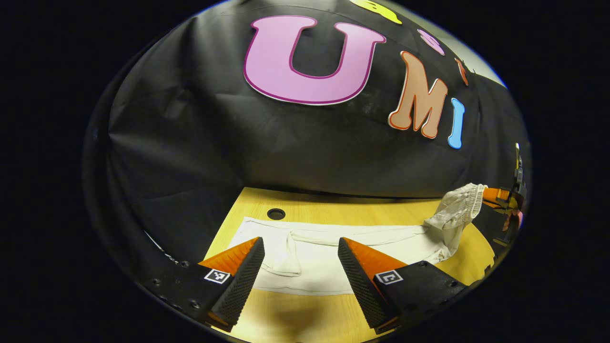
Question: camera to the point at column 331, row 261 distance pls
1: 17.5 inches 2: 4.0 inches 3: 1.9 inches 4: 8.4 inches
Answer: 4

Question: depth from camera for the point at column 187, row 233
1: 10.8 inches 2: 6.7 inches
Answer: 1

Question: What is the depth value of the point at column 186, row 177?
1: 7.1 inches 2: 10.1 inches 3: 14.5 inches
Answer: 2

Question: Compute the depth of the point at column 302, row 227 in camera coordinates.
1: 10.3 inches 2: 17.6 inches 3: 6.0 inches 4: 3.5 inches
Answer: 1

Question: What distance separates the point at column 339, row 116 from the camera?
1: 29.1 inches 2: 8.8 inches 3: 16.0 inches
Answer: 2

